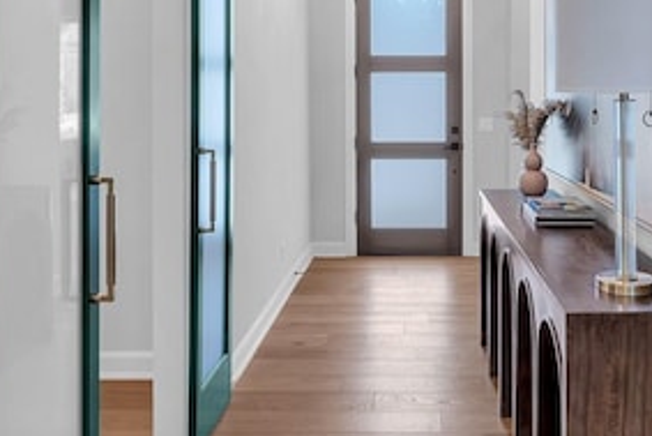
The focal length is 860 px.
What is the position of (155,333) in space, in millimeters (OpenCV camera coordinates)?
(-610, 409, 3279)

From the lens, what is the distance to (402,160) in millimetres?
6984

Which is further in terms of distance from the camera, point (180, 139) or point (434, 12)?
point (434, 12)

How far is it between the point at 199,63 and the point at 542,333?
1615 mm

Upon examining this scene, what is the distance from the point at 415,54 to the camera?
6.89 m

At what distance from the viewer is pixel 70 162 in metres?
2.03

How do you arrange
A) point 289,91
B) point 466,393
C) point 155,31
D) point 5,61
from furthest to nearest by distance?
point 289,91 > point 466,393 > point 155,31 > point 5,61

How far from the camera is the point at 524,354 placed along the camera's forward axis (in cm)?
294

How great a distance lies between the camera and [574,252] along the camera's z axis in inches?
110

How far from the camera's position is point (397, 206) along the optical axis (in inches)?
277

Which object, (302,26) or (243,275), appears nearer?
(243,275)

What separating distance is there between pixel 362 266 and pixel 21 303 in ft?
16.3

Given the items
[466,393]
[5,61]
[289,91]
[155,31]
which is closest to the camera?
[5,61]

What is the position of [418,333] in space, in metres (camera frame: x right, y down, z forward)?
(0.52, 0.63, 4.80)

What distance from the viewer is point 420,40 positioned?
22.6 ft

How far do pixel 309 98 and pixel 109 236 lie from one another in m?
4.76

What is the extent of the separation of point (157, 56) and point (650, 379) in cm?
208

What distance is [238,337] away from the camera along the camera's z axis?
423cm

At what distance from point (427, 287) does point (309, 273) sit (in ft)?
3.17

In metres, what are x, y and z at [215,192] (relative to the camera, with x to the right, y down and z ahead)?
(-0.43, -0.11, 3.44)

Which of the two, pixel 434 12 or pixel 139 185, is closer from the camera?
pixel 139 185

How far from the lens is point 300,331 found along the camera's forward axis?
194 inches

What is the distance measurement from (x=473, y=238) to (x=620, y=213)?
481 cm
